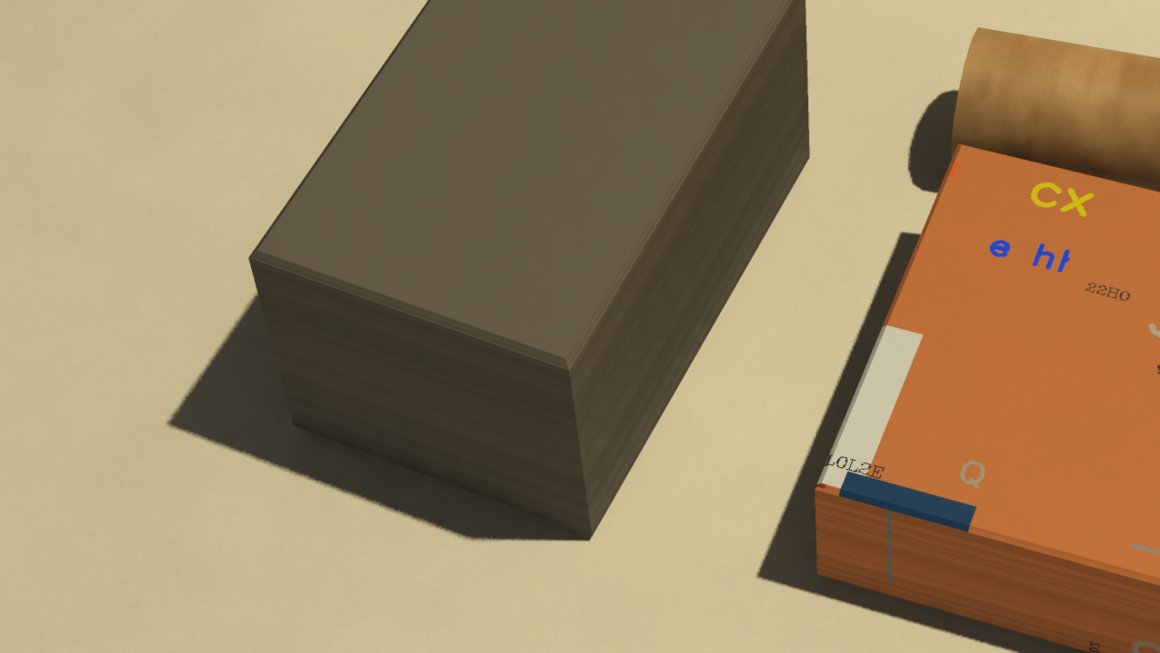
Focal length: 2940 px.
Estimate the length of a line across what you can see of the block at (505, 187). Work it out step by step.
Actual size ≈ 7.5 cm
Edge pixels: (357, 102), (720, 311)
Size in pixels = sqrt((720 - 357)^2 + (311 - 102)^2) = 419 px
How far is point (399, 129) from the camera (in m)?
0.489
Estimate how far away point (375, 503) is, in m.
0.503
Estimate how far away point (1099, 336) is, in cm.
47.9
